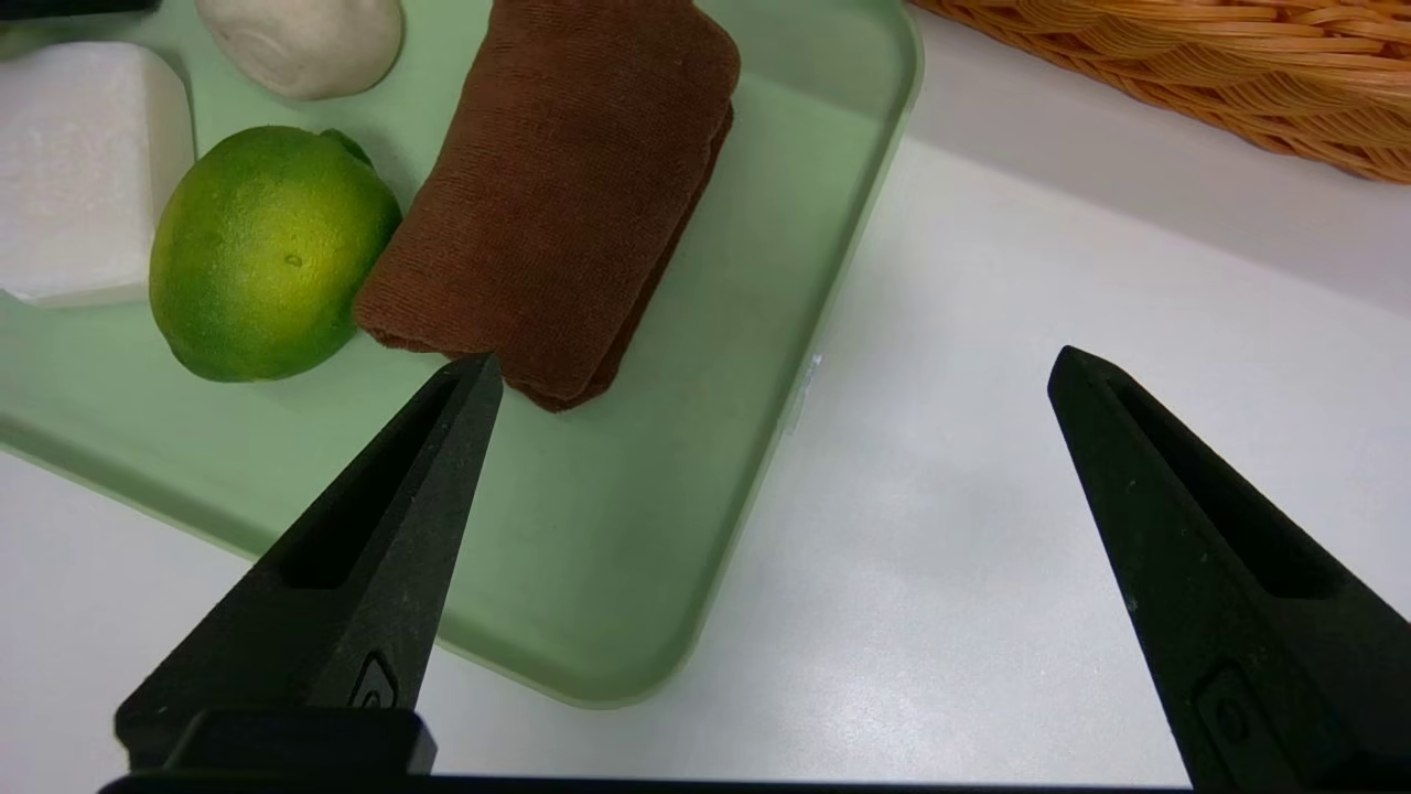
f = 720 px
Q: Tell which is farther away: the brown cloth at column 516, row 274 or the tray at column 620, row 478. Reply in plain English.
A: The more distant is the tray.
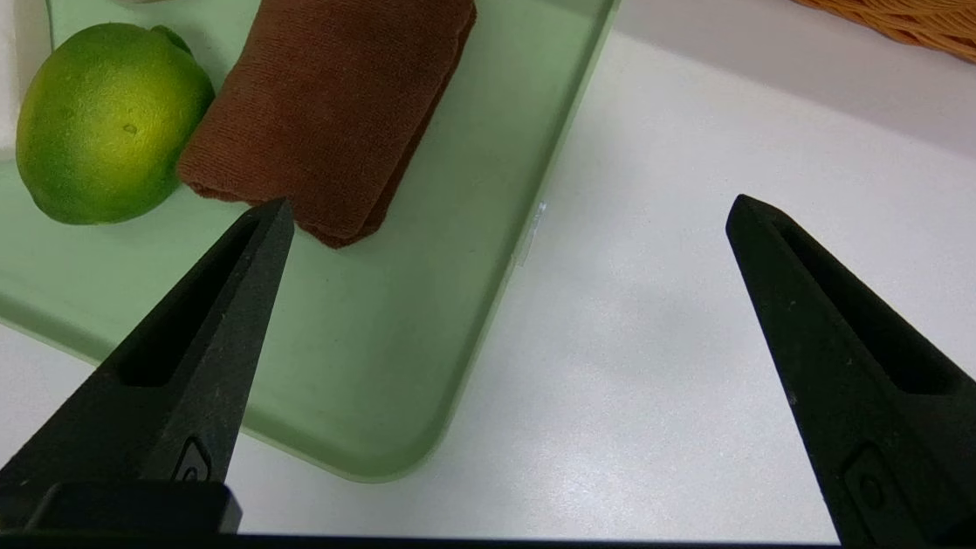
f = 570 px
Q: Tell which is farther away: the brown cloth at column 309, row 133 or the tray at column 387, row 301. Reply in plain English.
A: The more distant is the tray.
